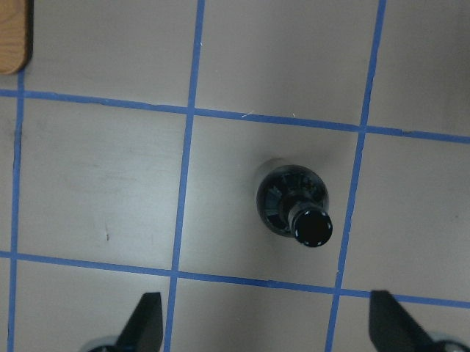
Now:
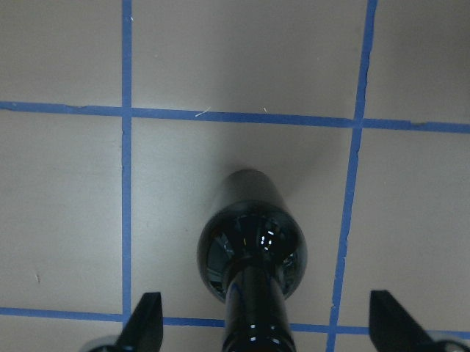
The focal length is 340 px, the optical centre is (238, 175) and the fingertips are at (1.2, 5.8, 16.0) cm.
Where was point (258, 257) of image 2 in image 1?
[303, 195]
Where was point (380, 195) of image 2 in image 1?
[378, 185]
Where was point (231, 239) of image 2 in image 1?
[280, 188]
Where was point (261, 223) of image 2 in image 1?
[300, 178]
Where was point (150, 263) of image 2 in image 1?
[198, 229]
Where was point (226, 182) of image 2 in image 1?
[262, 167]
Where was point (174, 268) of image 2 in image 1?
[216, 234]
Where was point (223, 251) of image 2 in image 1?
[275, 196]
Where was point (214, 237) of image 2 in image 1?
[267, 189]
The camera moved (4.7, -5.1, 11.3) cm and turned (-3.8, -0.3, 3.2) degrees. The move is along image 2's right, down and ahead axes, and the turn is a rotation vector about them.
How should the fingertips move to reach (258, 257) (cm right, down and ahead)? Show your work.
In image 1: (303, 195)
Lens distortion: small
With the camera's turn undone = (303, 195) rotated by (3.8, 0.3, -3.2) degrees = (305, 169)
Parallax in y = 169 - 257 = -88 px
Pixels from centre = 169 - 175 = -6 px
Depth = (focal length * move down - pixels from centre * move ahead) / parallax = (340 * (-5.1) - (-6) * 11.3) / (-88) = (-1734 - (-67.8)) / (-88) = -1666.2 / (-88) = 18.9 cm
Right of the camera = (x - centre x) * depth / focal length = (258 - 238) * 18.9 / 340 = 1.1 cm
Down from the camera = (y - centre y) * depth / focal length = (257 - 175) * 18.9 / 340 = 4.6 cm
From the fingertips = (right, down, depth) - fingertips = (1.1, 4.6, 18.9) - (1.2, 5.8, 16.0) = (-0.1, -1.2, 2.9) cm
Between the fingers? no
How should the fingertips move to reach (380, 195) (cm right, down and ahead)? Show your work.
In image 1: (378, 185)
Lens distortion: small
With the camera's turn undone = (378, 185) rotated by (3.8, 0.3, -3.2) degrees = (380, 155)
Parallax in y = 155 - 195 = -40 px
Pixels from centre = 155 - 175 = -20 px
Depth = (focal length * move down - pixels from centre * move ahead) / parallax = (340 * (-5.1) - (-20) * 11.3) / (-40) = (-1734 - (-226)) / (-40) = -1508 / (-40) = 37.7 cm
Right of the camera = (x - centre x) * depth / focal length = (380 - 238) * 37.7 / 340 = 15.7 cm
Down from the camera = (y - centre y) * depth / focal length = (195 - 175) * 37.7 / 340 = 2.2 cm
From the fingertips = (right, down, depth) - fingertips = (15.7, 2.2, 37.7) - (1.2, 5.8, 16.0) = (14.5, -3.6, 21.7) cm
Between the fingers? no
